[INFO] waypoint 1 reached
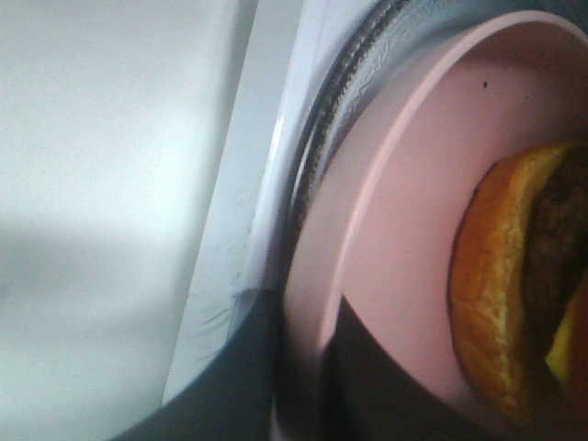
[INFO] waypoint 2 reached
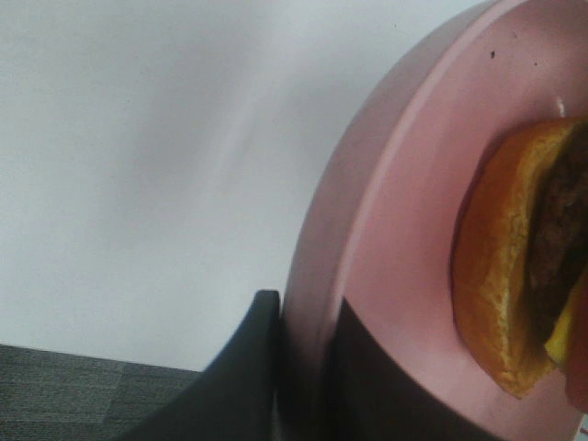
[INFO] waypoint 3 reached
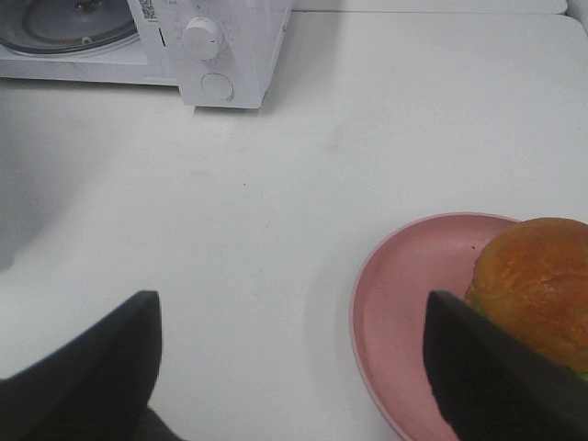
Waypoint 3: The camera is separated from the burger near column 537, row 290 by 277 millimeters.
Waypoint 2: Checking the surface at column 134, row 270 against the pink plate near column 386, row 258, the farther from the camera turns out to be the surface at column 134, row 270.
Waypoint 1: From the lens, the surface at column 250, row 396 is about 71 millimeters away.
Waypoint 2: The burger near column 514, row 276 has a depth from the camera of 152 millimeters.
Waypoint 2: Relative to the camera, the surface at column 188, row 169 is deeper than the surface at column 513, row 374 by 81 millimeters.
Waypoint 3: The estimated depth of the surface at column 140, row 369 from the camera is 103 millimeters.
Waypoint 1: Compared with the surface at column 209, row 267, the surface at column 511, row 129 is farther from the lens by 40 millimeters.
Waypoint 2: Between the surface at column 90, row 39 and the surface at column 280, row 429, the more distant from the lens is the surface at column 90, row 39.
